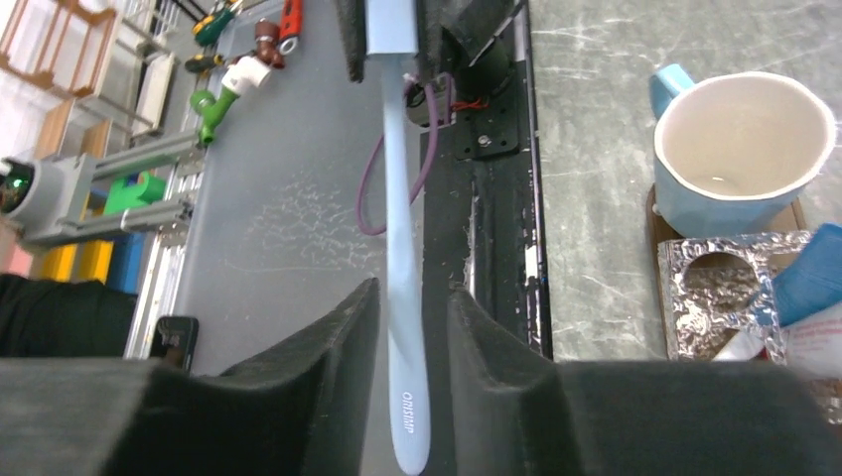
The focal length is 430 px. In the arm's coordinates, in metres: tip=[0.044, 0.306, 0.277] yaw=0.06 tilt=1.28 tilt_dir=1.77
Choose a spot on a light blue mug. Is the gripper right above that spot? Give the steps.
Light blue mug: at (747, 126)
Spot straight below the gripper: (412, 290)
Gap right in the picture ≈ 0.153 m
Gap up in the picture ≈ 0.126 m
Picture right, in the arm's axes = (cos(yaw), sin(yaw)) = (cos(0.06), sin(0.06)) = (0.998, 0.060)
Picture up, in the arm's axes = (-sin(yaw), cos(yaw)) = (-0.060, 0.998)
Move = gap right · picture right + gap up · picture up = 0.153 · (0.998, 0.060) + 0.126 · (-0.060, 0.998) = (0.145, 0.135) m
Target = tip + move = (0.044, 0.306) + (0.145, 0.135) = (0.189, 0.441) m
Length of the move = √(0.145² + 0.135²) = 0.198 m
Lined up (within 0.02 m)? 0.198 ≥ 0.02, so no
